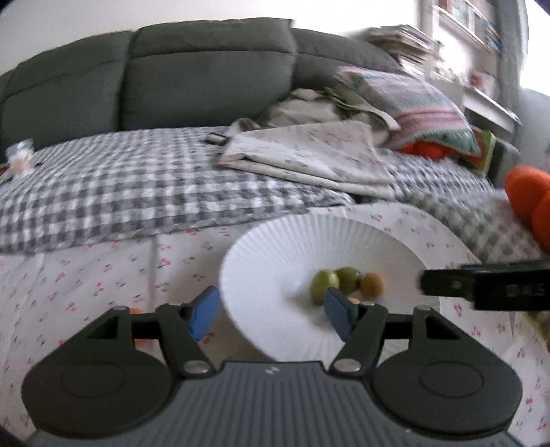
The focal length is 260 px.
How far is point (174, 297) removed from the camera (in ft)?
0.807

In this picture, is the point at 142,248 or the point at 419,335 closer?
the point at 419,335

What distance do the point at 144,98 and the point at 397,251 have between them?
825mm

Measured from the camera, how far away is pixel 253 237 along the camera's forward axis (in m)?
0.282

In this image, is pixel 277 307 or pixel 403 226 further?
pixel 403 226

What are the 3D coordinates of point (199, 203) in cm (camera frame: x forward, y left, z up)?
(34.8, 10.1, 3.8)

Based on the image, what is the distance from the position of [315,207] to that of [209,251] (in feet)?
0.545

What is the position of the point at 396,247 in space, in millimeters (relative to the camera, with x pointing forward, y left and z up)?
(281, -149, -20)

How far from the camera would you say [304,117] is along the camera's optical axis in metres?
0.602

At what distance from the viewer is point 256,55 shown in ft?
2.362

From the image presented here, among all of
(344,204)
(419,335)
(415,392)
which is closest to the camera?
(415,392)

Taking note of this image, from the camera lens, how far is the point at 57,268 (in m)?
0.254

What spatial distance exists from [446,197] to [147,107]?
846 mm

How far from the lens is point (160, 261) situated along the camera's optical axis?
11.17 inches

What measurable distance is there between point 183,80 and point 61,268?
687 millimetres

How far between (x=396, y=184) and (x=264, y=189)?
26.5 centimetres

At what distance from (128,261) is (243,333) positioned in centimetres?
19.5

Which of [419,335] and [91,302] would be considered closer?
[419,335]

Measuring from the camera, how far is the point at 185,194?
1.155 feet

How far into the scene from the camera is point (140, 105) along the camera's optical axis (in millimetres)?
682

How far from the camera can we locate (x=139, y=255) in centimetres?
29.2

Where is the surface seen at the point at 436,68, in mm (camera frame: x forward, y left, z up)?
(1093, -1014, 996)

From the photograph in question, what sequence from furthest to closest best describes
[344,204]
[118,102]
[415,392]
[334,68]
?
[334,68] → [118,102] → [344,204] → [415,392]
